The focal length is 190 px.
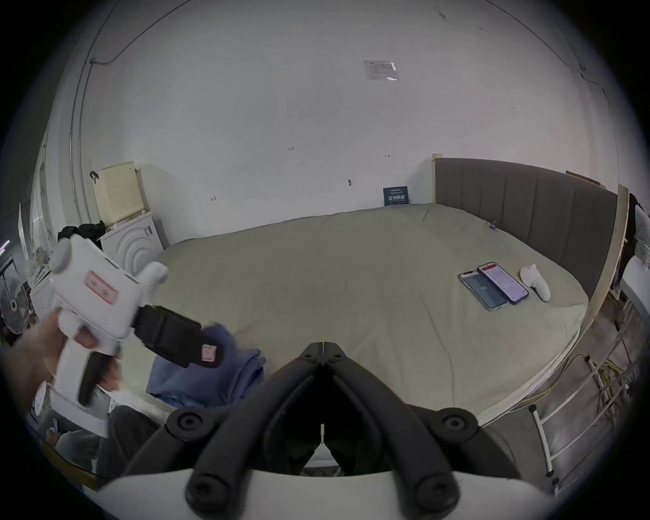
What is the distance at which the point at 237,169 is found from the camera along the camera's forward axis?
111.8 cm

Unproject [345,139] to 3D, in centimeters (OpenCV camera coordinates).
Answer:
(12.5, -75.8, 105.3)

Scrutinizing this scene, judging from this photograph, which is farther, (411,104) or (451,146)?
(451,146)

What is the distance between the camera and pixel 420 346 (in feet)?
0.97

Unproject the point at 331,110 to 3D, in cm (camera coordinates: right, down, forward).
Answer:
(4.0, -93.4, 96.4)

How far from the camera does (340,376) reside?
7.3 cm

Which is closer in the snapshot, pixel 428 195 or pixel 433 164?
pixel 433 164

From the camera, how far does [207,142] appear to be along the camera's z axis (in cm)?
101.2

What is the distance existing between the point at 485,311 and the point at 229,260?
88.2cm

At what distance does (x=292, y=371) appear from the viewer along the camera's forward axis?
0.08m

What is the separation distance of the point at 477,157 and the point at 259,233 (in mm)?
1686

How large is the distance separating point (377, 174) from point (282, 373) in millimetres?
1291

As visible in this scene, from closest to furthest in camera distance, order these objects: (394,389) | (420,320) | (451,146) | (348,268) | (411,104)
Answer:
(394,389), (420,320), (348,268), (411,104), (451,146)

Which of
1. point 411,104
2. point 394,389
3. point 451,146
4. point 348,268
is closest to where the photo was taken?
point 394,389

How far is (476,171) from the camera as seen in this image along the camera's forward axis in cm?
64.5

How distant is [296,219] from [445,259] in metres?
0.93

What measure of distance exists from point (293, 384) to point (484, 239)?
75.5 cm

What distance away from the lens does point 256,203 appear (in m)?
1.23

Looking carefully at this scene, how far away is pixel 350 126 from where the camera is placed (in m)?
1.01

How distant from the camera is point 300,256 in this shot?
68.1 centimetres

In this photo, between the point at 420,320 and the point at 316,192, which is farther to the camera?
the point at 316,192

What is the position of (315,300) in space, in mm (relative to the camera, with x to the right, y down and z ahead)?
(-23, 95, 456)

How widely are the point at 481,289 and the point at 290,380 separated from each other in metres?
0.49
